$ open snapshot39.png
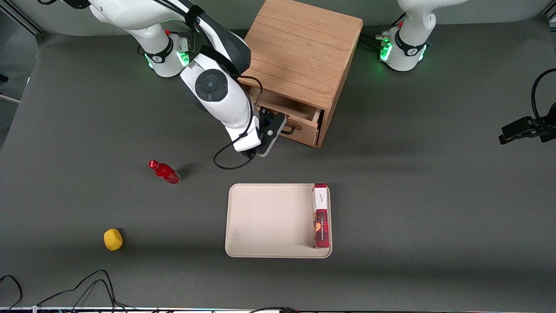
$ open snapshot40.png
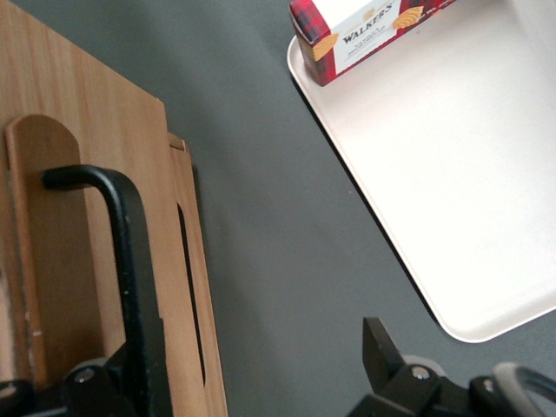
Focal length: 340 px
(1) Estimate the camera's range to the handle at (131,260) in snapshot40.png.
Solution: about 117 mm
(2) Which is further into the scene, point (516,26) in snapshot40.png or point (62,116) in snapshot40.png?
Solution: point (516,26) in snapshot40.png
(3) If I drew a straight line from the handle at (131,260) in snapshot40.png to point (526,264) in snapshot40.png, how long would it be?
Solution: about 375 mm
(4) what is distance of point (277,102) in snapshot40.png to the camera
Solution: about 384 mm
